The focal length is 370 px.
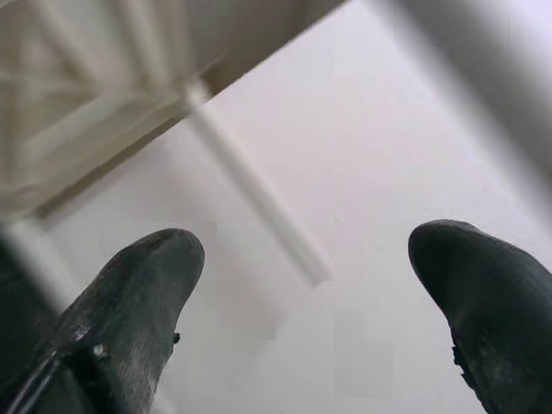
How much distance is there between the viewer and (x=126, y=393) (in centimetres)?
6.3

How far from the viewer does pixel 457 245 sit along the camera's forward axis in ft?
0.275

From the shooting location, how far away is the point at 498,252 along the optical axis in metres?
0.074

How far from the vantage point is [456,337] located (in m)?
0.083

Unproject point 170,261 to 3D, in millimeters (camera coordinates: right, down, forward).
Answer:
(-24, 12, 83)

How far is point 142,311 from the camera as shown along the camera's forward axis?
6.9 cm

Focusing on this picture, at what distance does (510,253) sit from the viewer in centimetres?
7.4

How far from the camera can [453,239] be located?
86 millimetres

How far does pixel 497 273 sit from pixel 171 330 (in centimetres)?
7.0

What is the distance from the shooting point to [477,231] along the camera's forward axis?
0.281 feet

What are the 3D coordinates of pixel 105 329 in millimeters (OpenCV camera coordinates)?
(-27, 19, 59)

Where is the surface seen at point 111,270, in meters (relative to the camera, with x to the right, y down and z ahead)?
(-0.031, 0.012, 0.071)

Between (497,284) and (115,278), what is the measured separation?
0.071m

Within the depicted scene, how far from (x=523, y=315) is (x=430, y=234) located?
3.4 centimetres

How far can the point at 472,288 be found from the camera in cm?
7.6
